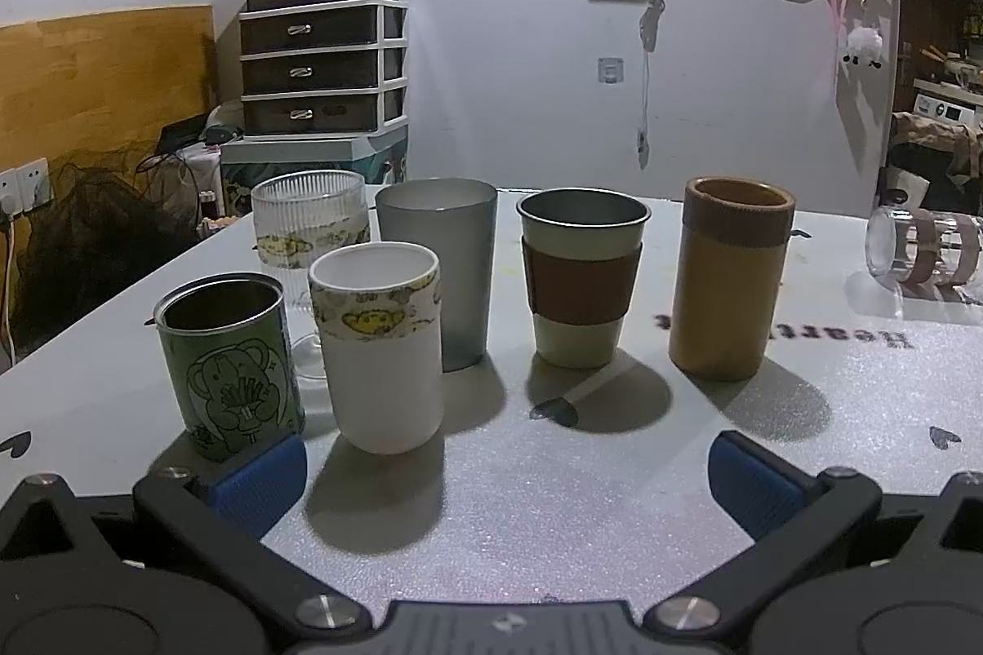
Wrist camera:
Operator: Please tell me the depth of the white cup @ (375, 296) as seen from the camera.
[A] 26.7 centimetres
[B] 17.1 centimetres
[C] 41.7 centimetres
[D] 65.0 centimetres
Robot: [A] 26.7 centimetres
Operator: how far between the brown cup @ (733, 223) and the green can @ (238, 359)
[A] 116.6 centimetres
[B] 28.4 centimetres
[C] 14.0 centimetres
[D] 57.5 centimetres
Robot: [B] 28.4 centimetres
Operator: What size is the white cup @ (375, 296) along its longest edge?
[A] 38.8 centimetres
[B] 20.8 centimetres
[C] 6.0 centimetres
[D] 11.2 centimetres
Robot: [D] 11.2 centimetres
Operator: Quick check: width of the white cup @ (375, 296)?
[A] 1.6 centimetres
[B] 5.9 centimetres
[C] 3.1 centimetres
[D] 0.8 centimetres
Robot: [B] 5.9 centimetres
